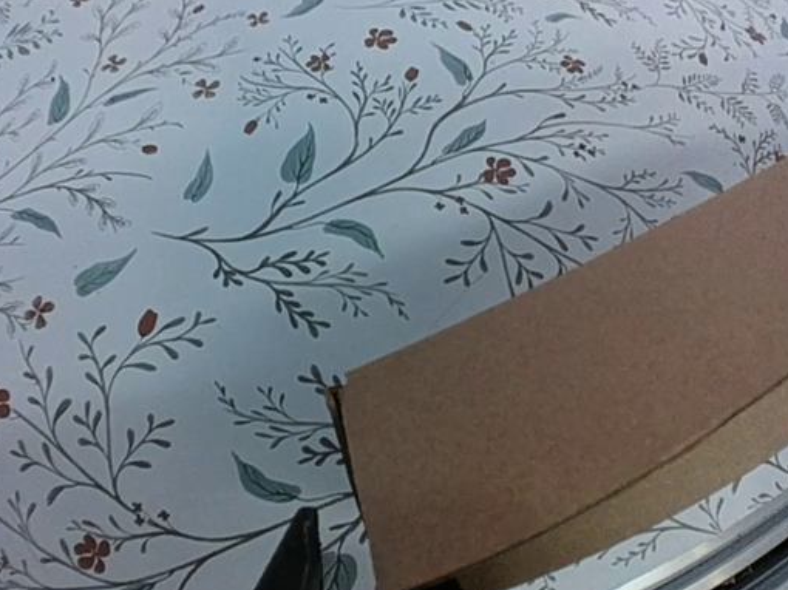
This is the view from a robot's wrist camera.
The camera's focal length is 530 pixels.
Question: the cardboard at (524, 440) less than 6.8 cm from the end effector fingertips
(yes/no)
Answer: Yes

